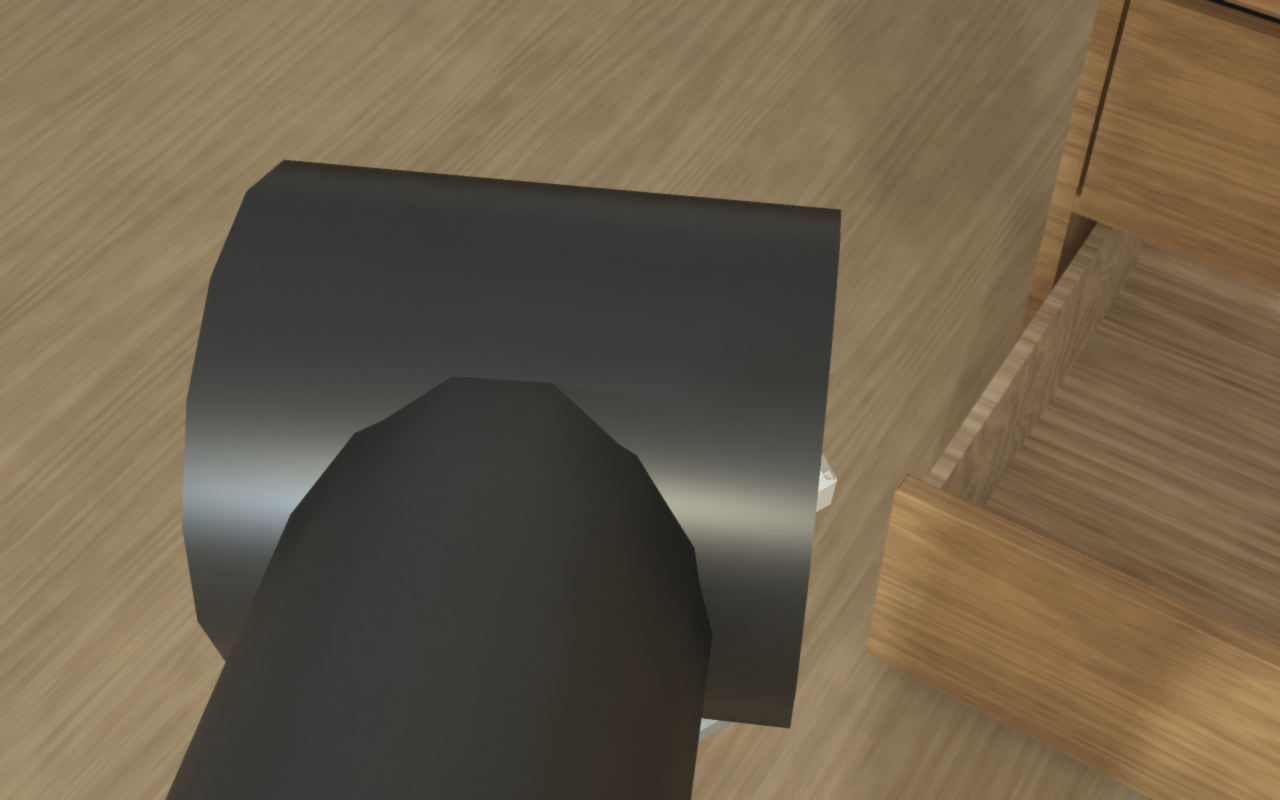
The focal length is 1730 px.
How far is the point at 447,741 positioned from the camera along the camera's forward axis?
0.214 meters

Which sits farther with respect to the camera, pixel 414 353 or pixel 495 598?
pixel 414 353

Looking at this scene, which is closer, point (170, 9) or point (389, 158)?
point (389, 158)

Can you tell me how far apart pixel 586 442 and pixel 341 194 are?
0.067 metres

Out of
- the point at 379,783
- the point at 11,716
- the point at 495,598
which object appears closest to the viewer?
the point at 379,783

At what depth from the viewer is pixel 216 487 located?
278 mm

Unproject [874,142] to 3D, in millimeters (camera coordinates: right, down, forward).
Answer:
(148, -163, 1091)

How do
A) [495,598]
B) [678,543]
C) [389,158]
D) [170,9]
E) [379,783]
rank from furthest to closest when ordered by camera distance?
[170,9] → [389,158] → [678,543] → [495,598] → [379,783]

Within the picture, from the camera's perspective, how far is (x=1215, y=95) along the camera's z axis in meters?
0.743

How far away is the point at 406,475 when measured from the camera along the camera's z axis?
0.841ft

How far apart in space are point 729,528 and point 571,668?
1.90 inches

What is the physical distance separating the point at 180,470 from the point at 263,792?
28.61 inches

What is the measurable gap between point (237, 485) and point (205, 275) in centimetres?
76.0

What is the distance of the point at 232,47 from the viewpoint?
1.155 metres

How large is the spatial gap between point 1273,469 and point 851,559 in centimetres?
22.7

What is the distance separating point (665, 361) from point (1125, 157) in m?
0.570

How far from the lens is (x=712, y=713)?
300mm

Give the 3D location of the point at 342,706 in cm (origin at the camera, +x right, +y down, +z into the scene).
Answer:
(-3.8, 3.9, 21.9)

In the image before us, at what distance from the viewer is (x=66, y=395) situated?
94.6cm

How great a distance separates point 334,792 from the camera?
0.207 metres

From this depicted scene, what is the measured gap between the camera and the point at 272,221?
0.291 meters

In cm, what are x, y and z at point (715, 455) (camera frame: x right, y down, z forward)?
(1.2, 0.9, 26.9)

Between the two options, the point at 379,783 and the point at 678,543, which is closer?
the point at 379,783
